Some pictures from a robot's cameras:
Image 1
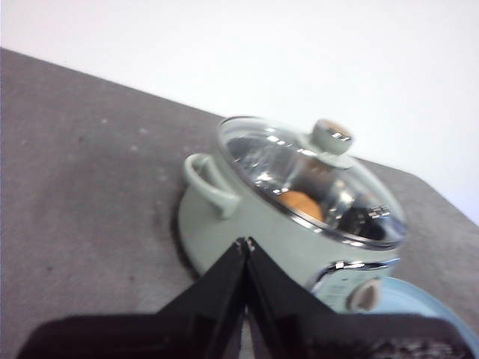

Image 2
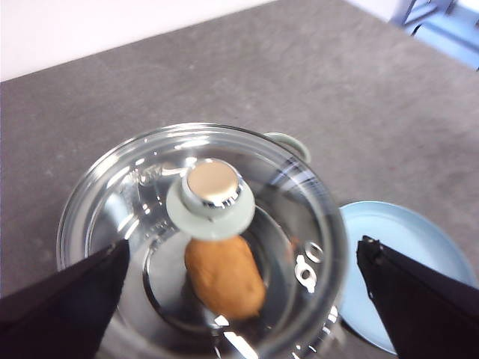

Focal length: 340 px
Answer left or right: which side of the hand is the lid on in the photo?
Left
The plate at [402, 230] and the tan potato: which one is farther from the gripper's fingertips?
The plate
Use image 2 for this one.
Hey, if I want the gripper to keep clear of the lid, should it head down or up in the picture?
Up
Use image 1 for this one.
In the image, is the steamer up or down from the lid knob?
Down
